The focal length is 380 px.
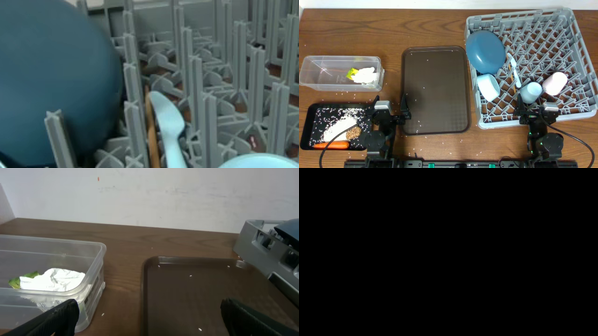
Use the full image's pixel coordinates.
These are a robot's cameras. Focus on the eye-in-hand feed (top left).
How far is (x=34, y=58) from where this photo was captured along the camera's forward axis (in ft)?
0.964

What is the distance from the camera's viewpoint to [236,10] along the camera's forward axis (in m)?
0.500

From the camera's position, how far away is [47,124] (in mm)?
262

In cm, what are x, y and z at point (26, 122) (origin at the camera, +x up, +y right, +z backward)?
(-2.5, -8.2, -26.5)

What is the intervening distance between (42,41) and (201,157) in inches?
6.30

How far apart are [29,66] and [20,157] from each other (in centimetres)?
6.5

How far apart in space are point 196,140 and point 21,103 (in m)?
0.152

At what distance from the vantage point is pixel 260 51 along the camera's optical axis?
0.993 ft

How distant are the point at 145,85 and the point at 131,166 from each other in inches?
8.52

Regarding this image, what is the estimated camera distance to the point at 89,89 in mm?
300

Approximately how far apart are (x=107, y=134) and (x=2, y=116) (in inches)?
3.79

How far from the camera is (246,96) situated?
1.241 feet

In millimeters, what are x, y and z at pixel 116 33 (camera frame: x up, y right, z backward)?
(69, -43, -518)

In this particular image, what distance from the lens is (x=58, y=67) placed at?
0.297 m

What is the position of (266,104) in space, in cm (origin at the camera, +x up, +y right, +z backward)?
(-2.1, 11.6, -36.6)

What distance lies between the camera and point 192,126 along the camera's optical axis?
0.345 metres

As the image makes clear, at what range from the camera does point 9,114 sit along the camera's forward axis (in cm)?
26.1

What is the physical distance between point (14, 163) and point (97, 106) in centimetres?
7.1
